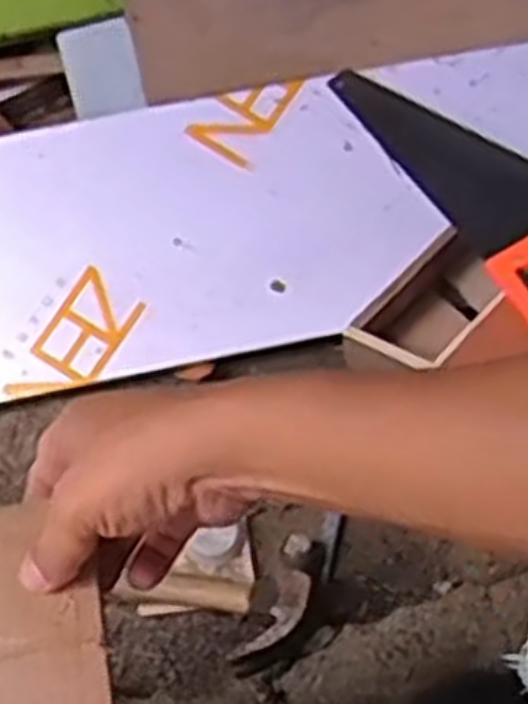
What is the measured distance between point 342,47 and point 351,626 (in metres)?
0.548

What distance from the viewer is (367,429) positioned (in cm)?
40.2

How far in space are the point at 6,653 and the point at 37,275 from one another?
0.589 m

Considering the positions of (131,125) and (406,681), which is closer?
(406,681)

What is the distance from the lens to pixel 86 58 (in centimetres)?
108.6

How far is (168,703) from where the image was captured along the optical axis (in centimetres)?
88.0

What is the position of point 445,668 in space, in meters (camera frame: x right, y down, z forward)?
(0.151, 0.263, 0.880)

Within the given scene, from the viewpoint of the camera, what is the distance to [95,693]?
468 millimetres

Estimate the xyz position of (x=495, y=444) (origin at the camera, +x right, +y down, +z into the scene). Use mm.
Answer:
(80, 32, 375)

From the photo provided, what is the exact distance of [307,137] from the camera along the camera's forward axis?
1073mm

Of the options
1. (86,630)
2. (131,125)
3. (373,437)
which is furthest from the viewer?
(131,125)

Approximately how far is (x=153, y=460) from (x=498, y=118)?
751 millimetres

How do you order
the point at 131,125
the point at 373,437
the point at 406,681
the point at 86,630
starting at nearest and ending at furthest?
the point at 373,437 < the point at 86,630 < the point at 406,681 < the point at 131,125

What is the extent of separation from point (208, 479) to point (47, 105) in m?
0.767

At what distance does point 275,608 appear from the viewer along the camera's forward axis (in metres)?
0.894

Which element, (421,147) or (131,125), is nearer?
(421,147)

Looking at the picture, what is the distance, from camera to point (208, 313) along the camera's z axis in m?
1.024

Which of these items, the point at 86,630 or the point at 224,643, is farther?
the point at 224,643

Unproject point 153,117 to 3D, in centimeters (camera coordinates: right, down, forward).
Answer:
(-10.0, -21.3, 107.2)

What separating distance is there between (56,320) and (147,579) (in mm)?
546

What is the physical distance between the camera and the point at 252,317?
3.355ft

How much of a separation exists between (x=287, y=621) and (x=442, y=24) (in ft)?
1.997

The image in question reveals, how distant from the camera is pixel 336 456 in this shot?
41.0 centimetres
